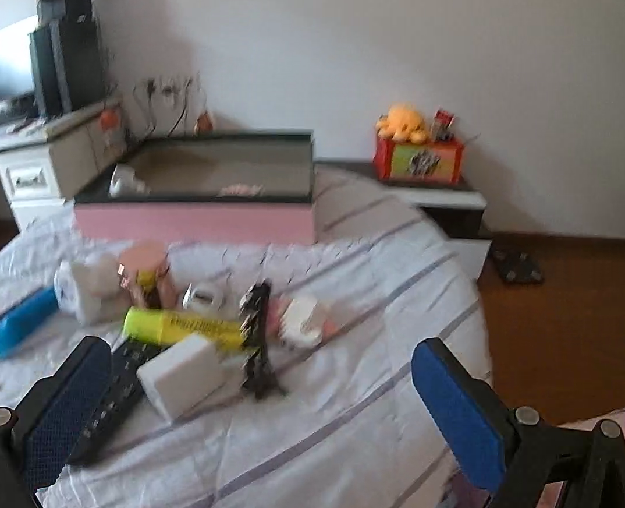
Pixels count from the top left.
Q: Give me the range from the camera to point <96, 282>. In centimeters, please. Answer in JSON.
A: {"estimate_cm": 25.9}
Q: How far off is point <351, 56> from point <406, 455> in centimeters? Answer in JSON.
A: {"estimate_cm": 138.8}
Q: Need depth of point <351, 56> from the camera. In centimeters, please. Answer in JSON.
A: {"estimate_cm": 125.2}
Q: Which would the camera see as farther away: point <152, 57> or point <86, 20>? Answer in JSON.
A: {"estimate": "point <152, 57>"}
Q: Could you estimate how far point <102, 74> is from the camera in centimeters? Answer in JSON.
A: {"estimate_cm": 116.3}
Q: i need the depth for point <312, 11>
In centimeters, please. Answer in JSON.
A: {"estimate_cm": 115.1}
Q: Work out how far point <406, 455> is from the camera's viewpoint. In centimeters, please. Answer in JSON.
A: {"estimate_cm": 18.9}
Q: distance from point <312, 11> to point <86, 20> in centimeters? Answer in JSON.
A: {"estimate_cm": 89.4}
